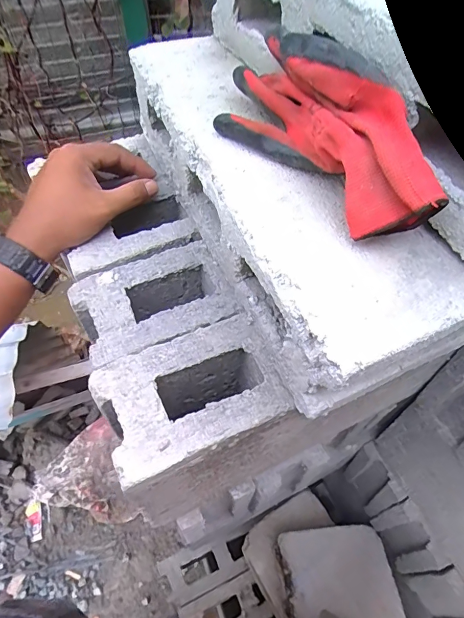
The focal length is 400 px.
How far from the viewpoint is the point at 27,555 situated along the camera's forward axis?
44.88 inches

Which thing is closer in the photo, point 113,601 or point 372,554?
point 372,554

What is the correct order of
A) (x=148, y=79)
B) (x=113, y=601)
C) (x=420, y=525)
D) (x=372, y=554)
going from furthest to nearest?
(x=113, y=601) → (x=372, y=554) → (x=420, y=525) → (x=148, y=79)

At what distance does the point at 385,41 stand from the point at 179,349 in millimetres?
258

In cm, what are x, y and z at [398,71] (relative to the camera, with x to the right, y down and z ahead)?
(10.4, -14.9, 24.9)

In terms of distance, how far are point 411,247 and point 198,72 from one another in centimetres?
26.9

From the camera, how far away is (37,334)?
108.0cm

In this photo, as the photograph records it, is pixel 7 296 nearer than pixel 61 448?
Yes

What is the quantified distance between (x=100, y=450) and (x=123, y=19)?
127.7 cm

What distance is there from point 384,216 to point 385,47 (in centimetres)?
10.8

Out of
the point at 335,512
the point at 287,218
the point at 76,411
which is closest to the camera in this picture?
the point at 287,218

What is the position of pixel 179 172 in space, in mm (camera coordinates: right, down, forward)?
(-51, -133, 386)

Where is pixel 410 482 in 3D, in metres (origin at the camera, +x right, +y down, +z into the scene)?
(0.273, 0.266, 0.608)

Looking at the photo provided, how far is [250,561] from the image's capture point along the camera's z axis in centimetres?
79.7

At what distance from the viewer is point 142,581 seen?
1.164 meters

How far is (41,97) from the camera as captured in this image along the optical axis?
1259 millimetres

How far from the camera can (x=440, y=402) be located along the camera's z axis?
0.467 m

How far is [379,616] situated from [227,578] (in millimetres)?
341

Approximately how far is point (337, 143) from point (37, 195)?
26.1 centimetres

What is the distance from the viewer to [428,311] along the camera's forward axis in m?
0.247

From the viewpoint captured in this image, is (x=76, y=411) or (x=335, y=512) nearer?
(x=335, y=512)

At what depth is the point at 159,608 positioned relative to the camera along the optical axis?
113.9cm

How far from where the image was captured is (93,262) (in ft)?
1.232
